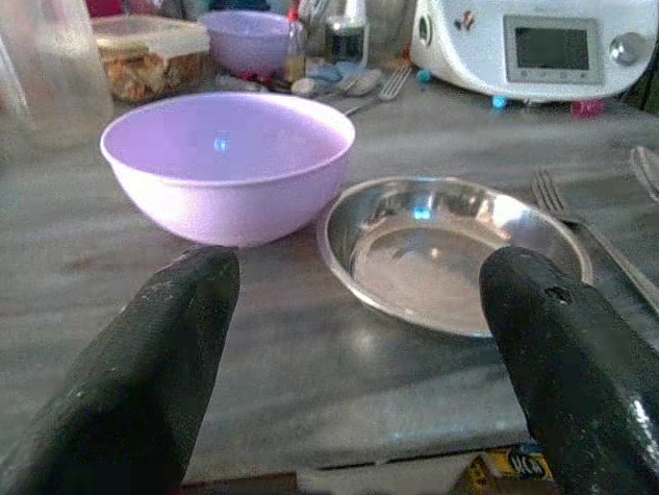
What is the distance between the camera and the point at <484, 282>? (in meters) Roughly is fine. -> 0.10
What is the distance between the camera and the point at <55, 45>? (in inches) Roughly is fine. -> 13
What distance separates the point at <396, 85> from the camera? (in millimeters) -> 552
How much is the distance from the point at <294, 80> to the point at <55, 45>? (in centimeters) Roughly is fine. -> 26
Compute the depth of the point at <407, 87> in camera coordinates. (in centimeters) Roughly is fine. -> 56
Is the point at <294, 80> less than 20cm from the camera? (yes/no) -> No.
